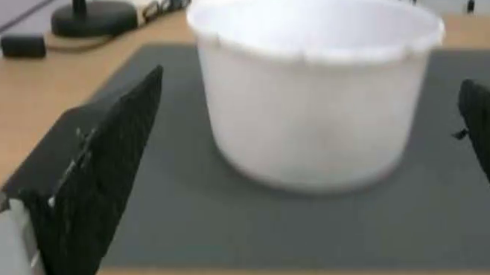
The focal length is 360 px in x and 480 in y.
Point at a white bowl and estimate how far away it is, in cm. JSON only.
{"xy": [314, 85], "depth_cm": 26.1}
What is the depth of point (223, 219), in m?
0.27
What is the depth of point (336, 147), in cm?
28.4
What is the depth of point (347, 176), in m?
0.30
